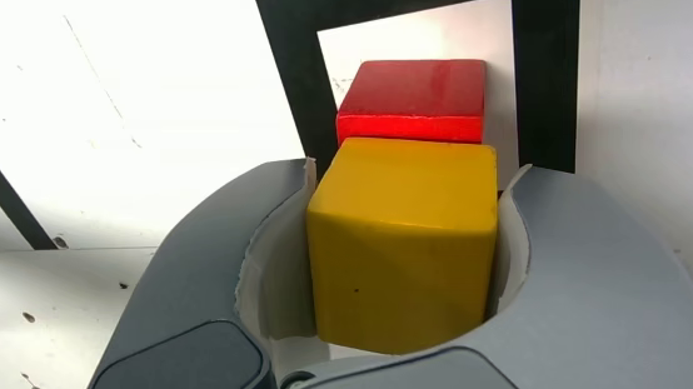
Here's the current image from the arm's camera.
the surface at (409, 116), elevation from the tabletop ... 41 millimetres
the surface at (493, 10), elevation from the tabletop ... 0 millimetres
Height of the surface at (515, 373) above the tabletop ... 122 millimetres
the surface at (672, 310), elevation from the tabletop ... 108 millimetres
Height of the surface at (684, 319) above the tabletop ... 109 millimetres
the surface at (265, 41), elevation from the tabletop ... 0 millimetres
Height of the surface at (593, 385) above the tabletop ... 122 millimetres
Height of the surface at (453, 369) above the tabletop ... 123 millimetres
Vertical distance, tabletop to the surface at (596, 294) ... 106 millimetres
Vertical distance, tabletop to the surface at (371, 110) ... 37 millimetres
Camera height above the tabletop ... 161 millimetres
